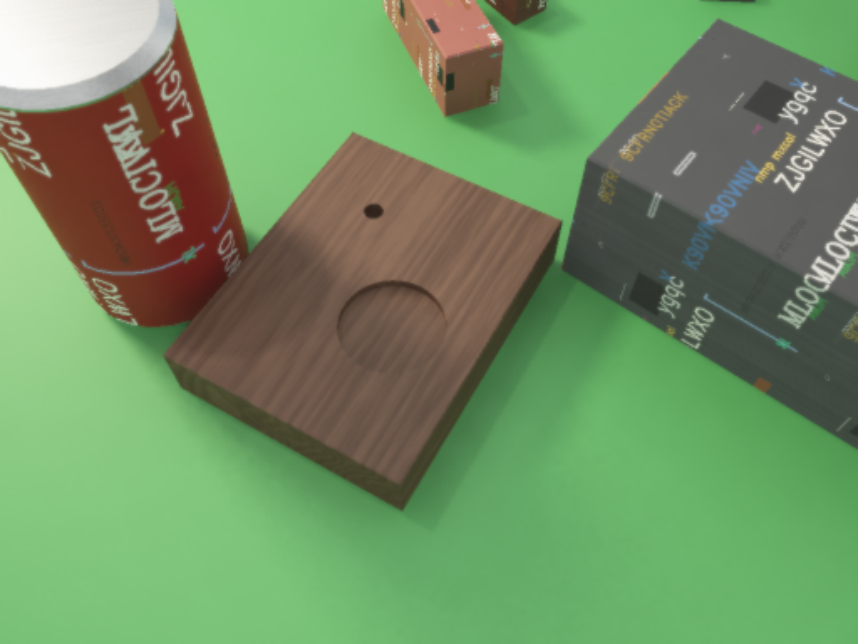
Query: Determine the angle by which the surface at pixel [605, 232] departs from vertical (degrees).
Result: 0°
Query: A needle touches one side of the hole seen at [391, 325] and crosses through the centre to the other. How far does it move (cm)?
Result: 4 cm
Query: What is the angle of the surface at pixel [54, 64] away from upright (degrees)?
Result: 90°
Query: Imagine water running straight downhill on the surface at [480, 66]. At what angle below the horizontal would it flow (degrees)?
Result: 90°
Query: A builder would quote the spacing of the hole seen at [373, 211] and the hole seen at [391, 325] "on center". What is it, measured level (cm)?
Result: 5 cm
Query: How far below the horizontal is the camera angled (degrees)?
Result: 58°
